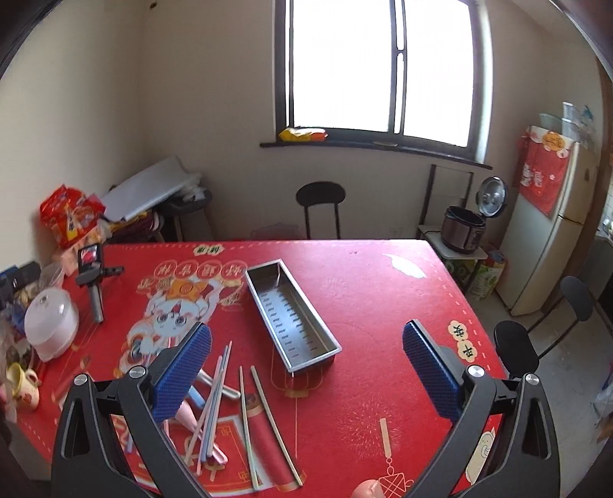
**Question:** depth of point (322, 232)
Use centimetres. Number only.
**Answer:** 152.9

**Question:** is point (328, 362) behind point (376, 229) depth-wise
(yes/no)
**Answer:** No.

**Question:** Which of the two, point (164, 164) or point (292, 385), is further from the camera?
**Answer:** point (164, 164)

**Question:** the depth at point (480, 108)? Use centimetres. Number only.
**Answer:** 110.2

